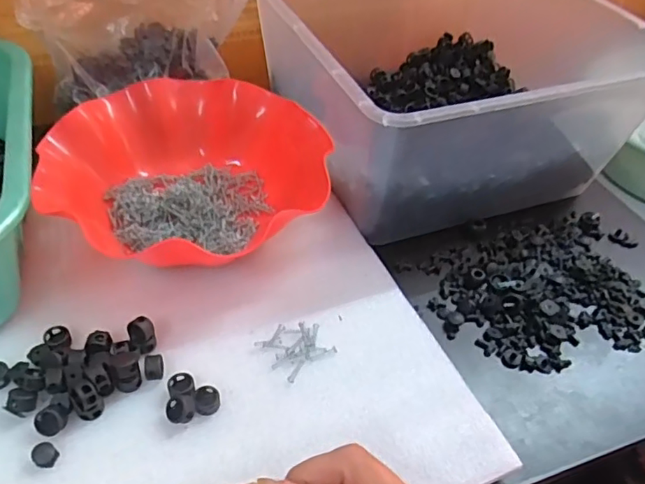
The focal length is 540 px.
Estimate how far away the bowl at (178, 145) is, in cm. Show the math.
Edges: (30, 180), (330, 180)
Real size ≈ 25.5 cm
Size in the image = 330 - 30 = 300 px
Distance from the camera = focal length * real size / size in the image = 540 * 25.5 / 300 = 45.9 cm
